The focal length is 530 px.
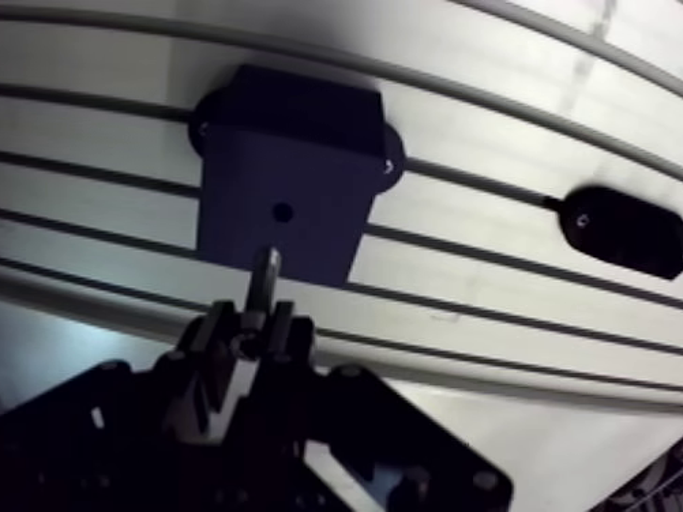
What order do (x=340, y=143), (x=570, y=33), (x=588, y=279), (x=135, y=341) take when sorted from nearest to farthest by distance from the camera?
(x=340, y=143), (x=570, y=33), (x=588, y=279), (x=135, y=341)

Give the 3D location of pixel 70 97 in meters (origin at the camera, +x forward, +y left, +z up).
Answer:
(0.267, 0.159, 0.094)

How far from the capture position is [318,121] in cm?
21.9

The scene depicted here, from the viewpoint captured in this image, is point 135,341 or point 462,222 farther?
point 135,341

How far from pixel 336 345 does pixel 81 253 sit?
0.658 ft

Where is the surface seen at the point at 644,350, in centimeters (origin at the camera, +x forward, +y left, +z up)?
(38.7, -25.8, -7.9)

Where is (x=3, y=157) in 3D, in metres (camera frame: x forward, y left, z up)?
(0.291, 0.225, 0.067)

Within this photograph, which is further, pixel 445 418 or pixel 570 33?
pixel 445 418

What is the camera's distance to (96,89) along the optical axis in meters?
0.259

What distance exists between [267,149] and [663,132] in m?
0.227

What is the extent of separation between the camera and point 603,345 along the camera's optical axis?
382 mm

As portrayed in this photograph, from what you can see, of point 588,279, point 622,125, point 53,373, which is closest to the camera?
point 622,125

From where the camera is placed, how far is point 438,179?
293 mm

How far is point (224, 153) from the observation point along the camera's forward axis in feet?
0.683

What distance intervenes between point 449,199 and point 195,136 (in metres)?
0.148

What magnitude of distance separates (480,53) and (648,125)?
111 millimetres

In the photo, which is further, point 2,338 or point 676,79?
point 2,338

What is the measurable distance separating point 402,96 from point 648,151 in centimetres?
15.8

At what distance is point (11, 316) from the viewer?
370 millimetres

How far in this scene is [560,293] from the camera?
0.347 metres

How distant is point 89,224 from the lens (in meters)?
0.322

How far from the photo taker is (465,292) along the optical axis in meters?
0.348

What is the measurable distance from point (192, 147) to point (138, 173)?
41 millimetres
